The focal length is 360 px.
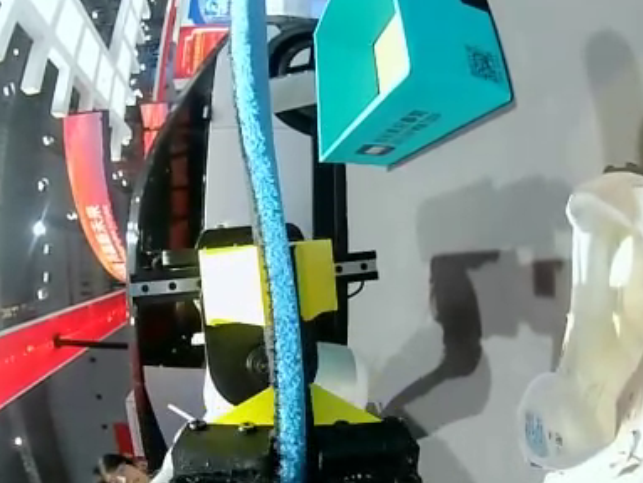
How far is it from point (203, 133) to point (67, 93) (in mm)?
5299

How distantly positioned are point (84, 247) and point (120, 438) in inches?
150.23

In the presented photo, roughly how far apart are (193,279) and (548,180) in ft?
1.100

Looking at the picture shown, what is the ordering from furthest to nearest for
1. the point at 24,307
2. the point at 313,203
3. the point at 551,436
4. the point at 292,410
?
the point at 24,307 → the point at 313,203 → the point at 551,436 → the point at 292,410

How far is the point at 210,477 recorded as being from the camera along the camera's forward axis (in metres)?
0.065

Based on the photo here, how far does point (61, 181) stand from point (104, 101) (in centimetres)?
185.3

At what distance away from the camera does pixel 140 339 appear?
2.395 metres

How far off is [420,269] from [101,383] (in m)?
6.946

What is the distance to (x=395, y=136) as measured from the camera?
500mm

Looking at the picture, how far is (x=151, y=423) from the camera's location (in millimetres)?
2361

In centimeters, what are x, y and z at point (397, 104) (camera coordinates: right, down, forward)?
(8.9, -15.9, 38.7)

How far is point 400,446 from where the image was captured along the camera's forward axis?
7.4 cm

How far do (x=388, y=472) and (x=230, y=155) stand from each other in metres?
2.588

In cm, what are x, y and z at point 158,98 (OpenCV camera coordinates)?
(-307.5, -281.4, 596.8)

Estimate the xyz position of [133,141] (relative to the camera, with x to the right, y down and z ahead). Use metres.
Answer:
(-3.518, -1.944, 5.905)

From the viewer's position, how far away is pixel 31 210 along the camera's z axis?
4.744m

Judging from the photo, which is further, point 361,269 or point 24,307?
point 24,307

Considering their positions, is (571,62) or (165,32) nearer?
(571,62)

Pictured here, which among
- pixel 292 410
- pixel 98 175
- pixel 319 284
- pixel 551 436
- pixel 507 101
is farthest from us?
pixel 98 175

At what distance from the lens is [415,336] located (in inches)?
23.11

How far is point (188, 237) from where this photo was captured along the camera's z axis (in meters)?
2.550

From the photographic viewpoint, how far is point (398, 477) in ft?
0.220

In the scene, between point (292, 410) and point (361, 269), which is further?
point (361, 269)
